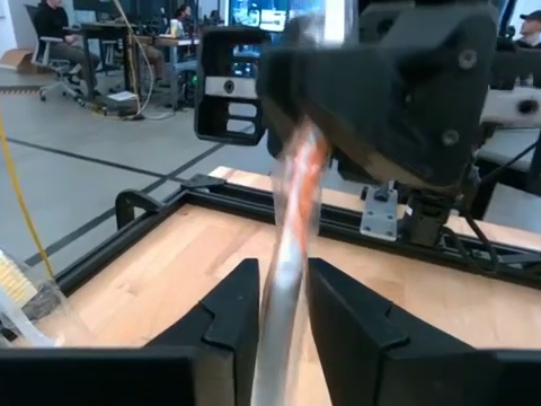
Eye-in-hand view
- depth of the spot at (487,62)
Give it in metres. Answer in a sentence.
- Measured from the camera, the spot at (487,62) is 0.117 m away.
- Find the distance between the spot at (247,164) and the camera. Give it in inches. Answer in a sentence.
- The estimated depth of the spot at (247,164) from the camera is 122.3 in.
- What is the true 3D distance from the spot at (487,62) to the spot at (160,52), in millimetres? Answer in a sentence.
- In the real scene, the spot at (487,62) and the spot at (160,52) are separated by 4709 mm, point to point.
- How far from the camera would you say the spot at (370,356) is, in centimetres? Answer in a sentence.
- In camera coordinates, the spot at (370,356) has a depth of 6.4 cm.
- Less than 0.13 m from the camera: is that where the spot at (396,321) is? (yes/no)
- yes
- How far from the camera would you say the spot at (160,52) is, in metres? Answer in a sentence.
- The estimated depth of the spot at (160,52) from the camera is 4.267 m.
